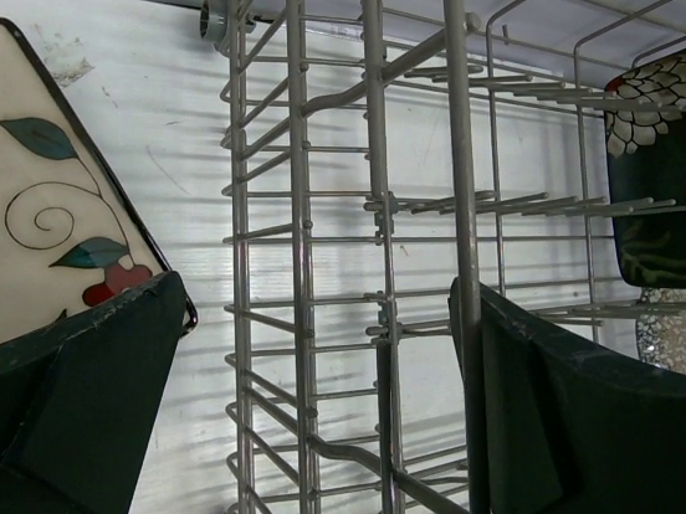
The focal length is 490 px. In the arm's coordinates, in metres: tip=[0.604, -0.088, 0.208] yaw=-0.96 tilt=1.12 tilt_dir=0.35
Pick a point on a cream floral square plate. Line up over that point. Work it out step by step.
Cream floral square plate: pixel (47, 238)
Going straight down, the gripper lands at: (192, 298)
Error right in the image ~ -0.082 m
Error up in the image ~ 0.032 m
Image right, in the arm's axes = (cos(yaw), sin(yaw)) = (cos(-0.96), sin(-0.96)) = (0.574, -0.819)
Image up, in the arm's axes = (-sin(yaw), cos(yaw)) = (0.819, 0.574)
Move = error right * image right + error up * image up = -0.082 * (0.574, -0.819) + 0.032 * (0.819, 0.574) = (-0.021, 0.086) m
Target = tip + move = (0.604, -0.088) + (-0.021, 0.086) = (0.583, -0.002) m
Distance to move = sqrt((-0.021)**2 + 0.086**2) = 0.089 m
Lined up to begin with (within 0.02 m)? 0.089 >= 0.02, so no
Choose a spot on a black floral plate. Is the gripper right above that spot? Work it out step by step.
Black floral plate: pixel (666, 154)
Going straight down, the gripper lands at: (192, 298)
Error right in the image ~ 0.363 m
Error up in the image ~ 0.123 m
Image right, in the arm's axes = (cos(yaw), sin(yaw)) = (cos(-0.96), sin(-0.96)) = (0.574, -0.819)
Image up, in the arm's axes = (-sin(yaw), cos(yaw)) = (0.819, 0.574)
Move = error right * image right + error up * image up = 0.363 * (0.574, -0.819) + 0.123 * (0.819, 0.574) = (0.309, -0.227) m
Target = tip + move = (0.604, -0.088) + (0.309, -0.227) = (0.913, -0.315) m
Distance to move = sqrt(0.309**2 + (-0.227)**2) = 0.383 m
Lined up (within 0.02 m)? 0.383 >= 0.02, so no
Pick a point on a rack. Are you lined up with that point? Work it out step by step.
Rack: pixel (443, 477)
Going straight down, the gripper lands at: (192, 298)
Error right in the image ~ 0.201 m
Error up in the image ~ -0.136 m
Image right, in the arm's axes = (cos(yaw), sin(yaw)) = (cos(-0.96), sin(-0.96)) = (0.574, -0.819)
Image up, in the arm's axes = (-sin(yaw), cos(yaw)) = (0.819, 0.574)
Move = error right * image right + error up * image up = 0.201 * (0.574, -0.819) + (-0.136) * (0.819, 0.574) = (0.004, -0.243) m
Target = tip + move = (0.604, -0.088) + (0.004, -0.243) = (0.608, -0.331) m
Distance to move = sqrt(0.004**2 + (-0.243)**2) = 0.243 m
Lined up (within 0.02 m)? 0.243 >= 0.02, so no
